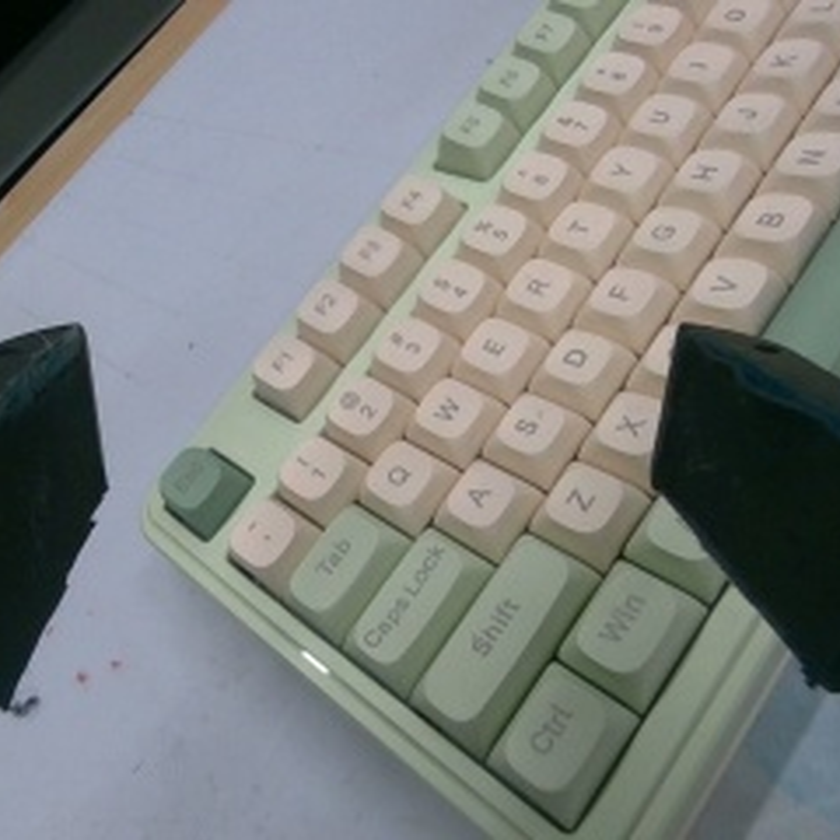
Query: Which direction, left or right as seen by the camera, moves the Ctrl key at (568, 733) horizontally farther from the green key at (201, 481)?
Result: right
Query: Claim one: the green key at (201, 481) sits left of the Ctrl key at (568, 733). Claim two: the green key at (201, 481) sits right of the Ctrl key at (568, 733). Which claim is true, the first claim or the second claim?
Result: the first claim
Query: Viewing this photo on a small screen that starts at the top and scrolls down, which of the Ctrl key at (568, 733) or the green key at (201, 481) comes into view first?
Result: the green key
Query: Suppose the wrist-camera picture is spun 180 degrees. Of the Ctrl key at (568, 733) or the green key at (201, 481), which ends up closer to the image's bottom?
Result: the green key
Query: In an unaltered print of this photo, which half, right or left, should you tell a friend to check for the part of the keyboard at (768, 166)?
Result: right
